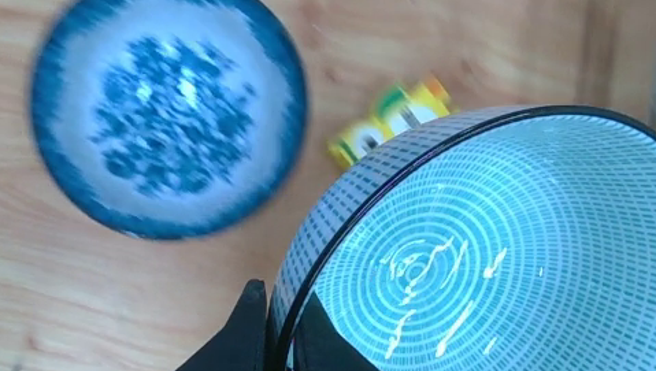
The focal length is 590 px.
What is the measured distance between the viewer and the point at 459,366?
0.166 metres

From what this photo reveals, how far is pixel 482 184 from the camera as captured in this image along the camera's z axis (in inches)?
6.07

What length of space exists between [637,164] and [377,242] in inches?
2.44

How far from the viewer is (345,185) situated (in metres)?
0.115

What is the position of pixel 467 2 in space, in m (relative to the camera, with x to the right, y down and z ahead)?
(0.078, -0.103, 0.347)

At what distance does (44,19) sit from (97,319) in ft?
0.510

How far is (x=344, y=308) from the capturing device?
0.488 ft

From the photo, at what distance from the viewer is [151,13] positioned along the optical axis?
0.895ft

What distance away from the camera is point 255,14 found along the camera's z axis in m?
0.266

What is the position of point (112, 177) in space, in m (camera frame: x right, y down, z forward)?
(-0.102, -0.004, 0.274)

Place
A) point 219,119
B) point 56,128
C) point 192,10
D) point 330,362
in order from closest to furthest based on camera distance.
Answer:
point 330,362 < point 56,128 < point 192,10 < point 219,119

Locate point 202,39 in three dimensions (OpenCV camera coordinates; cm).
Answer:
(-6.2, -7.1, 28.9)

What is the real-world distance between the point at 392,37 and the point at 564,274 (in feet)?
0.663

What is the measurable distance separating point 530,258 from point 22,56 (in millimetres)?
260

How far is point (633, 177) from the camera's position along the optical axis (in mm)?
144

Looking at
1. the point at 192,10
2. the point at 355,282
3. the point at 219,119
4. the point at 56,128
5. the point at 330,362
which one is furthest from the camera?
the point at 219,119

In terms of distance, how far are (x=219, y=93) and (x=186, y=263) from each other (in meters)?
0.088

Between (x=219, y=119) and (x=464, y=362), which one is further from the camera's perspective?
(x=219, y=119)

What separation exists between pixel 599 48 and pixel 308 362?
332 mm

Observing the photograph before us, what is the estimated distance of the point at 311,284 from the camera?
0.103 m

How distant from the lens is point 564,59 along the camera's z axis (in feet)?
1.169

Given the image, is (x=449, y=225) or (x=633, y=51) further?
(x=633, y=51)

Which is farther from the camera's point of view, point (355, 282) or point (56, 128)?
point (56, 128)
